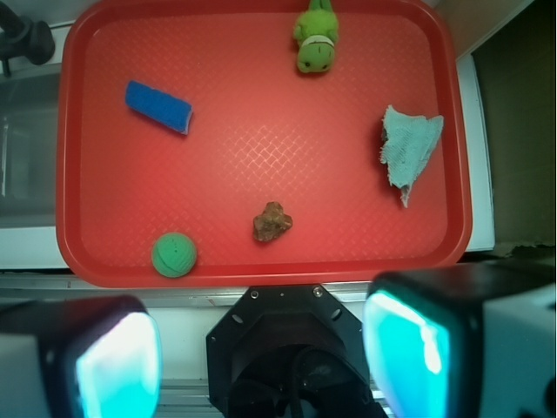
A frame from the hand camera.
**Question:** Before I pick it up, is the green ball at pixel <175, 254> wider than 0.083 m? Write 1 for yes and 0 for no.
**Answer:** 0

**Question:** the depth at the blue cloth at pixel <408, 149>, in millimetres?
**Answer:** It's roughly 256 mm from the lens.

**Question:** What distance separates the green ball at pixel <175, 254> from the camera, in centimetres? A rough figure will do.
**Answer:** 25 cm.

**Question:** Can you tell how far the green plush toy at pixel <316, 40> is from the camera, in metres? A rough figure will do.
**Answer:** Roughly 0.26 m from the viewpoint.

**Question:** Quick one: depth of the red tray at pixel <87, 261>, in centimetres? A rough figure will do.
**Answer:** I'd estimate 27 cm.

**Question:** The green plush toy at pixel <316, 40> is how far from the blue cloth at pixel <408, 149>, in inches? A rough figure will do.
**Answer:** Roughly 5 in.

